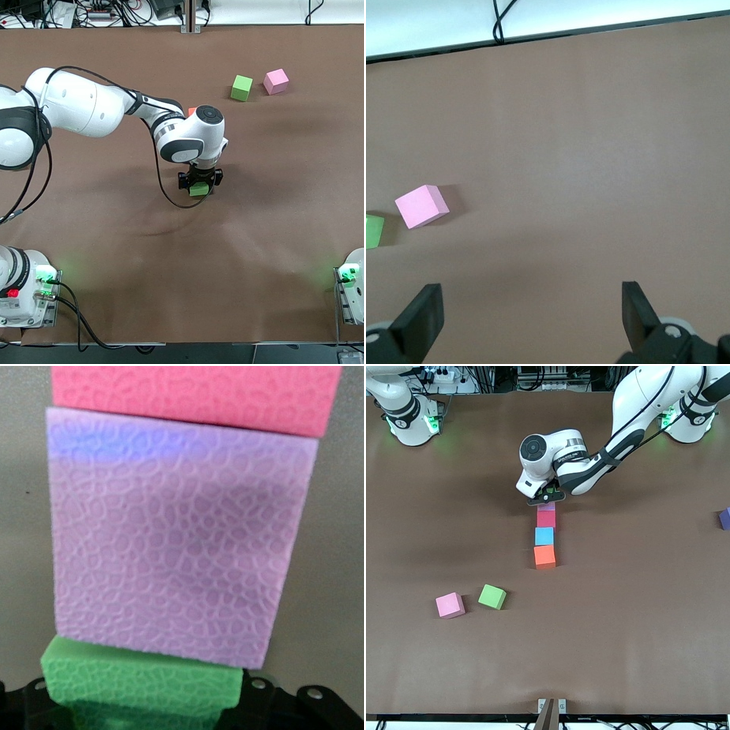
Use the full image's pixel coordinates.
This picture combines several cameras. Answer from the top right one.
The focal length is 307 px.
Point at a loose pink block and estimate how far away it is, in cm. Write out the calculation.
Location: (421, 207)
Edges: (414, 190), (430, 222)
Span in pixels = √((430 - 414)² + (222 - 190)²) = 36 px
Real span ≈ 6.5 cm
Distance from the camera = focal length · real span / span in pixels = 307 · 6.5 / 36 = 55.4 cm
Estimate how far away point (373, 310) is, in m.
0.593
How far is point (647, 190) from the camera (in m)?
0.613
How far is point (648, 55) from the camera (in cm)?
63.5
